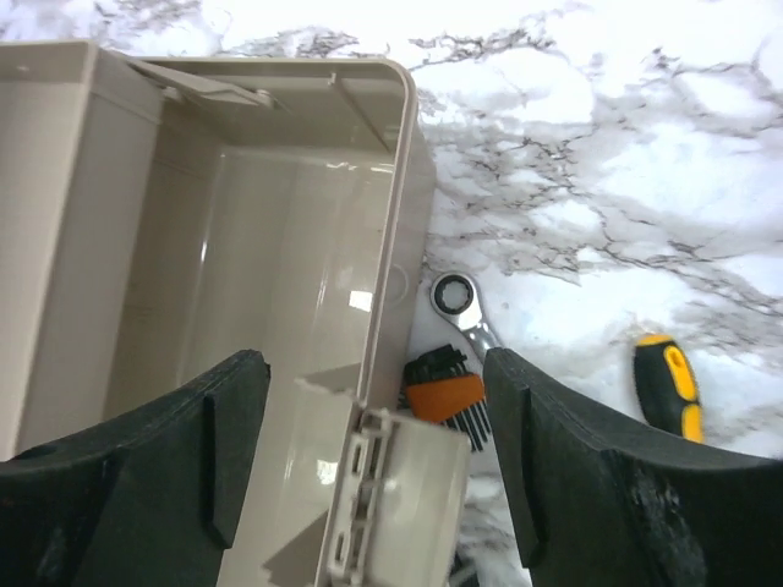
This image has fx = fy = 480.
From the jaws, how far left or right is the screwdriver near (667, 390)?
Just about 15.2 cm right.

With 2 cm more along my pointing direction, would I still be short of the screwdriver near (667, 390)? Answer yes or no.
Yes

